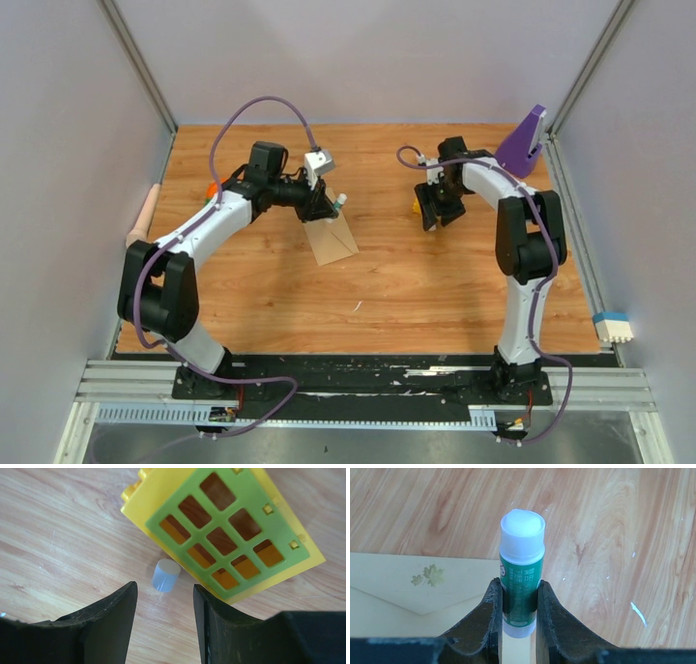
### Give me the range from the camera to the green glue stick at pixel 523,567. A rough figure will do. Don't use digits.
twelve centimetres

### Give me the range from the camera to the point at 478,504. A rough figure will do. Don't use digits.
thirty-one centimetres

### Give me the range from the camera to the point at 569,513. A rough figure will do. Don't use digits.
thirty-three centimetres

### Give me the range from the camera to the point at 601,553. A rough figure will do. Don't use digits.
thirty-three centimetres

